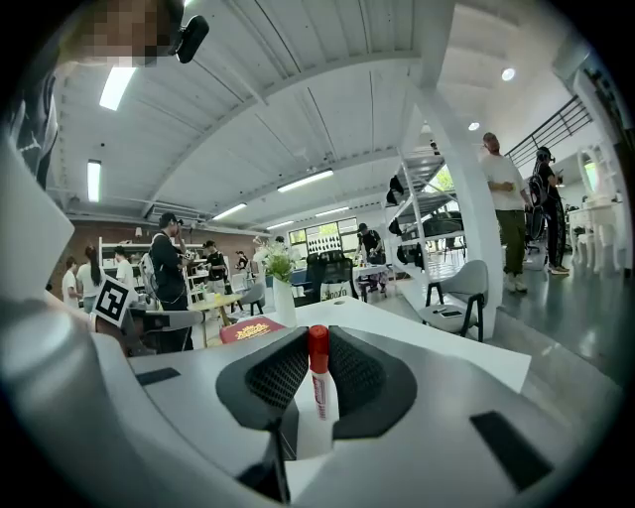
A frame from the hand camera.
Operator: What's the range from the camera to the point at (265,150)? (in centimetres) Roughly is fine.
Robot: It's roughly 214 centimetres from the lens.
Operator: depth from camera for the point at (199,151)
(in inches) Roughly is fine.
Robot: Depth: 66 inches.
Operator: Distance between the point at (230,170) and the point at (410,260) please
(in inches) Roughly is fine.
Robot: 142 inches
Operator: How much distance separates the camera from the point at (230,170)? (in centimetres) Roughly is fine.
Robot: 240 centimetres from the camera.
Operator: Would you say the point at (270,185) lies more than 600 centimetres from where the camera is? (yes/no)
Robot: No
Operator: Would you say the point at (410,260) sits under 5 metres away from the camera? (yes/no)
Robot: Yes
